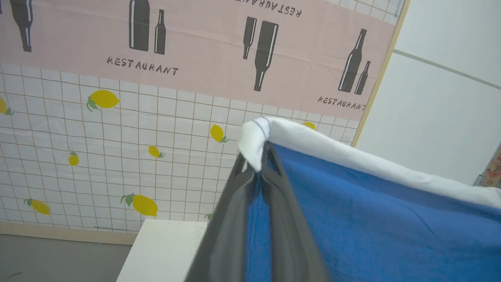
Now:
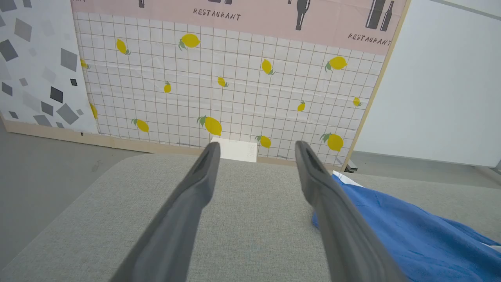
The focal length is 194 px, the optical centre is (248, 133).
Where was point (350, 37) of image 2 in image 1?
[321, 100]
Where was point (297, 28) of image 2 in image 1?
[256, 88]
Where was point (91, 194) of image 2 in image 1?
out of view
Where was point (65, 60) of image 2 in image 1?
out of view
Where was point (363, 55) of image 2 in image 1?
[335, 120]
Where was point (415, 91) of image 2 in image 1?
[385, 147]
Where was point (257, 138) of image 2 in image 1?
[208, 216]
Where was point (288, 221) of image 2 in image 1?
out of view
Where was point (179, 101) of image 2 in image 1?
[93, 176]
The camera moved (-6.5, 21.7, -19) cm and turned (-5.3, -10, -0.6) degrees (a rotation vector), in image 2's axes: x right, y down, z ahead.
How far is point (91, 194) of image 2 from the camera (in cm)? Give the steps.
Same point in image 1: out of view, so can't triangulate
Depth by eye ~ 30.6 cm
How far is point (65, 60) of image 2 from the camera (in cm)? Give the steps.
Same point in image 1: out of view, so can't triangulate
Depth by eye ~ 79.3 cm
